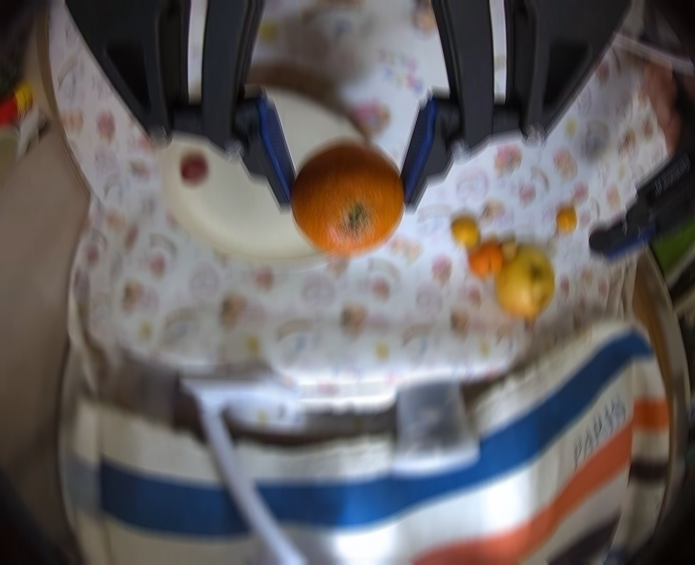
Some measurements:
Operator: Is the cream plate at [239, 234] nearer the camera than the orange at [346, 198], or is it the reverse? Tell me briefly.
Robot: The orange, it seems.
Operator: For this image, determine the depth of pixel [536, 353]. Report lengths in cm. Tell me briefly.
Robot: 29.3 cm or so.
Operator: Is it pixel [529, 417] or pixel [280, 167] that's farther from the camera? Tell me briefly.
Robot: Pixel [529, 417] is deeper.
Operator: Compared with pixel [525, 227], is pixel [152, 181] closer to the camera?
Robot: yes
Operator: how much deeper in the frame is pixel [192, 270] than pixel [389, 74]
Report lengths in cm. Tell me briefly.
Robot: Looks like 11.9 cm.
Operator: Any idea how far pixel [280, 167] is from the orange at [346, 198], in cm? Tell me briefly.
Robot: Looks like 2.8 cm.
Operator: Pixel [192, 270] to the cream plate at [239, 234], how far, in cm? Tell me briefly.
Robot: 7.1 cm or so.
